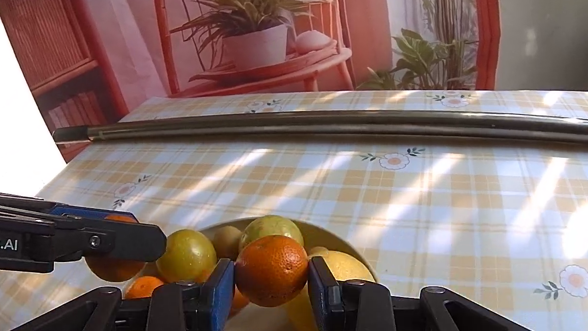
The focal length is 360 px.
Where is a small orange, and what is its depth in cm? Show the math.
Location: (269, 272)
Endpoints: (271, 235), (271, 306)
Size in the image = 306 − 235 = 71 px
True size ≈ 2.9 cm
Distance from the camera = focal length × true size / size in the image = 360 × 2.9 / 71 = 14.7 cm
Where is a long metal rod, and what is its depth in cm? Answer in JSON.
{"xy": [526, 128], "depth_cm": 31.8}
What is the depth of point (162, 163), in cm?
46.8
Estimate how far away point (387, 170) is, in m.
0.35
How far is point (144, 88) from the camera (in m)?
0.75
